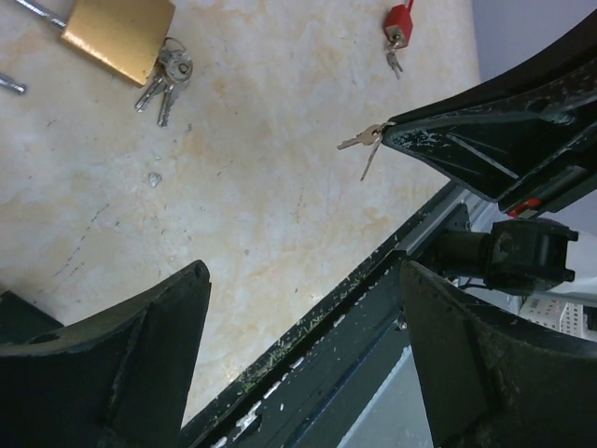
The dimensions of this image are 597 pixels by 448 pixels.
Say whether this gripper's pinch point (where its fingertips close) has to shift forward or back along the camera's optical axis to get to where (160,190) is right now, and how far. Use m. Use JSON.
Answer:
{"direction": "forward", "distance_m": 0.085}

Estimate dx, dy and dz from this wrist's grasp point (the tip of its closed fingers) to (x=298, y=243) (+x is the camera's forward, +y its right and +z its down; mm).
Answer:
(177, -5, -3)

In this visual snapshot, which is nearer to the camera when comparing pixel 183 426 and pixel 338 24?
pixel 183 426

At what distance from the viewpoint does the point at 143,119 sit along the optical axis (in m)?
0.22

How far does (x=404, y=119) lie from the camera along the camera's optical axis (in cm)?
21.2

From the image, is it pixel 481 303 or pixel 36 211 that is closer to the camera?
pixel 481 303

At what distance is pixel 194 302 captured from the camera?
13.0 centimetres

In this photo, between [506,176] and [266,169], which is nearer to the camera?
[506,176]

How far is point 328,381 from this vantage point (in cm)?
36.2

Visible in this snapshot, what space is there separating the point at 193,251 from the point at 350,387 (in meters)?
0.24

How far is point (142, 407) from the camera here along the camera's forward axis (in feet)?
0.29

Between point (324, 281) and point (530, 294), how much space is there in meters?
0.24

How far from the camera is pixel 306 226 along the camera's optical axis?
331 millimetres

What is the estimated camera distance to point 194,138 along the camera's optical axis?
250 mm

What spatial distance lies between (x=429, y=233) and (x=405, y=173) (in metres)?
0.10

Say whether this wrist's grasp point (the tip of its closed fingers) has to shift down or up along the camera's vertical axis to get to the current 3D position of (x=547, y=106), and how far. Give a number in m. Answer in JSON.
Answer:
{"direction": "up", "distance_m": 0.075}

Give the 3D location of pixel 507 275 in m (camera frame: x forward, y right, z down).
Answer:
(0.414, 0.234, 0.059)

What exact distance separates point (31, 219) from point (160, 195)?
71mm

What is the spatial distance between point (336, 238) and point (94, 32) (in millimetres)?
252

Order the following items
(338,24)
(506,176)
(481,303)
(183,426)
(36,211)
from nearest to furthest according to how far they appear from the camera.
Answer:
(481,303)
(36,211)
(506,176)
(183,426)
(338,24)

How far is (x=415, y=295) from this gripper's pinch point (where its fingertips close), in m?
0.04

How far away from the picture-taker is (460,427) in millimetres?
92

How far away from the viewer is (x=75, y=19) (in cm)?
18.3

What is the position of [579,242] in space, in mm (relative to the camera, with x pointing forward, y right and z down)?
(394, 302, 19)

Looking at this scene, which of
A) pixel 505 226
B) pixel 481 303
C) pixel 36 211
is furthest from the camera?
pixel 505 226

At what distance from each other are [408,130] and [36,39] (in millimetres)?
202

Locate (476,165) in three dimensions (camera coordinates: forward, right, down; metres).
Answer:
(0.220, 0.105, -0.036)
